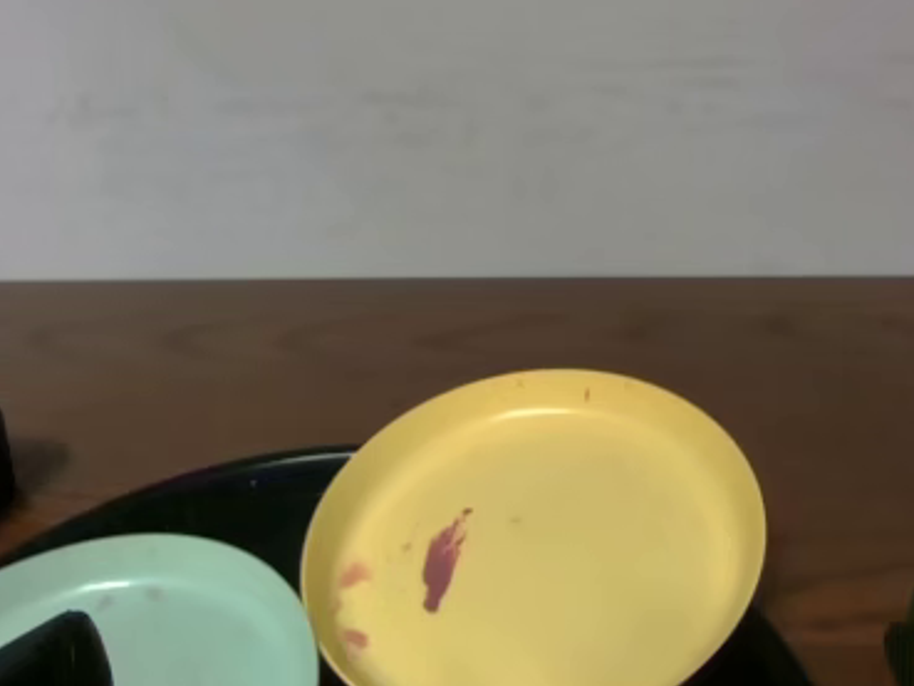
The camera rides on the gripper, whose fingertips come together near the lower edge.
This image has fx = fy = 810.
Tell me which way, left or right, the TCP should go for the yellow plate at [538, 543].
Right.
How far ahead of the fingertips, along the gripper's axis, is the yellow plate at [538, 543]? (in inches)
8.0 inches.
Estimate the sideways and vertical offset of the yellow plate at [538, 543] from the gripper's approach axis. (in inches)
Right by 0.9 inches; down by 5.2 inches.
